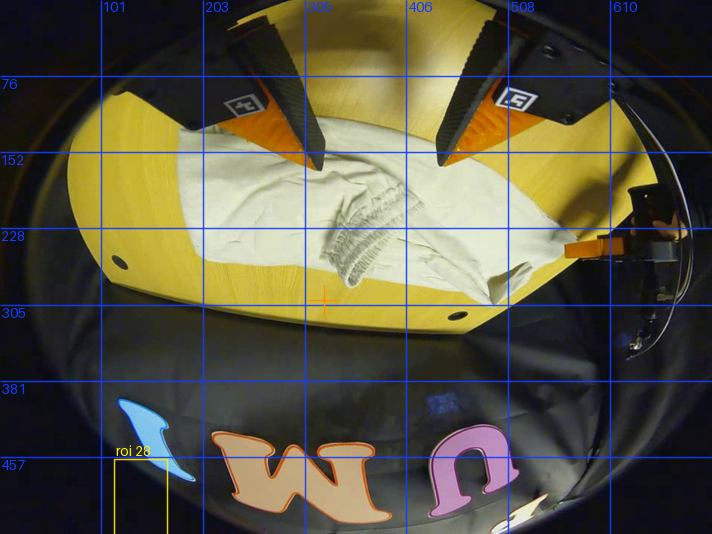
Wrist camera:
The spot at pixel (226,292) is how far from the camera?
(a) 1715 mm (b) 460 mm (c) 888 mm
b
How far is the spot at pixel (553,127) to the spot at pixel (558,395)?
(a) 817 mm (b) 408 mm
a
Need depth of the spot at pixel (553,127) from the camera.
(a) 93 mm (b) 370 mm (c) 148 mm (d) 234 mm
c
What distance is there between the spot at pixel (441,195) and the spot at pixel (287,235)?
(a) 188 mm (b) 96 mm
a
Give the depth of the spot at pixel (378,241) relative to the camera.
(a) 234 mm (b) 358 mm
a
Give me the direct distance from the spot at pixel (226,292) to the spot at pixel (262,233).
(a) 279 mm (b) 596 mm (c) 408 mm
a
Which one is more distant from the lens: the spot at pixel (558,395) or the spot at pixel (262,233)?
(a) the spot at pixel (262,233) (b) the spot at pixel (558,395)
b
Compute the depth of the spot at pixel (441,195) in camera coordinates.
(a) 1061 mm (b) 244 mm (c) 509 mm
b
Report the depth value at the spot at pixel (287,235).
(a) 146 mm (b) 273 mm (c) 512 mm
b
